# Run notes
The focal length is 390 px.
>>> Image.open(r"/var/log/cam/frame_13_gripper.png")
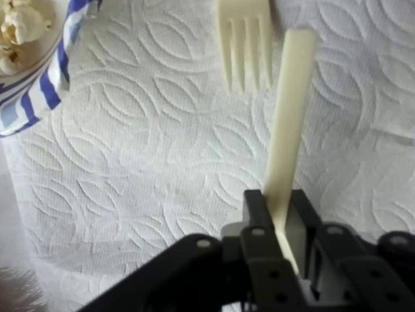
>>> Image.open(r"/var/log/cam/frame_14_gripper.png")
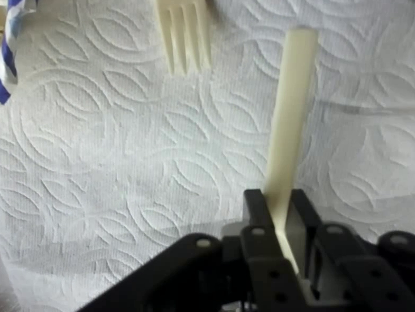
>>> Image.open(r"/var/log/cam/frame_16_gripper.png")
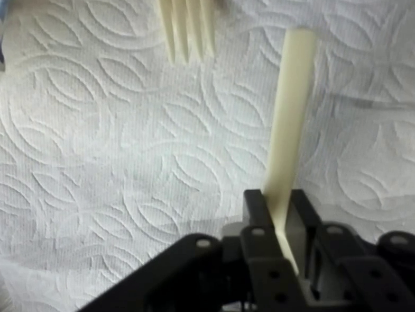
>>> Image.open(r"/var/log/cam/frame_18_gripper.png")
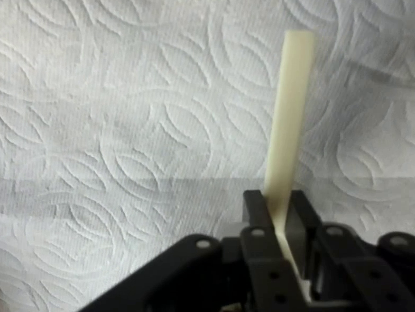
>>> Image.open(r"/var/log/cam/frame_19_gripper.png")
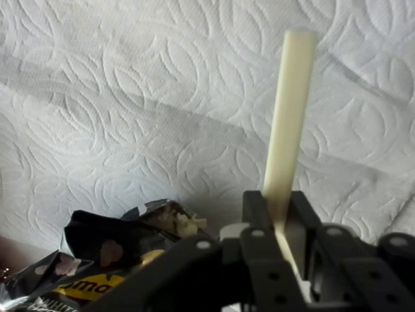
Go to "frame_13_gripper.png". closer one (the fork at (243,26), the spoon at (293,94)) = spoon
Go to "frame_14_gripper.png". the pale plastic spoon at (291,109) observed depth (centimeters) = 14.7
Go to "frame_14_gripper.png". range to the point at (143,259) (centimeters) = 22.4
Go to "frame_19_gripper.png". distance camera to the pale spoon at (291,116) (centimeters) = 14.6
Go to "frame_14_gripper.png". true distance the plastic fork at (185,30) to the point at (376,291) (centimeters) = 14.6
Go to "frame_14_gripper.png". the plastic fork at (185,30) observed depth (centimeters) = 19.1
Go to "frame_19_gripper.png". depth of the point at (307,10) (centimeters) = 17.8
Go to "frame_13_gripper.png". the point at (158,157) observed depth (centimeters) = 20.7
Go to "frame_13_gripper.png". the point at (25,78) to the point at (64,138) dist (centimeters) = 3.7
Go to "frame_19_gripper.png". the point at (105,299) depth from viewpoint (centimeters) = 9.5
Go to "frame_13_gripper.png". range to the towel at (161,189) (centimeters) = 21.3
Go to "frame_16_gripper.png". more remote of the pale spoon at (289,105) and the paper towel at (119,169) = paper towel
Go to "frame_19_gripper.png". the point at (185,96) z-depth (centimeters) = 21.7
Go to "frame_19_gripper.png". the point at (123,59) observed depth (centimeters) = 21.0
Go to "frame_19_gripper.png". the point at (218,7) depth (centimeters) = 18.4
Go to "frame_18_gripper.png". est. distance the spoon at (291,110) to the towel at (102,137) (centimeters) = 8.9
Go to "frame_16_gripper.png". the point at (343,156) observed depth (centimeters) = 18.8
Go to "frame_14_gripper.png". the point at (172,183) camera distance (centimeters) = 21.3
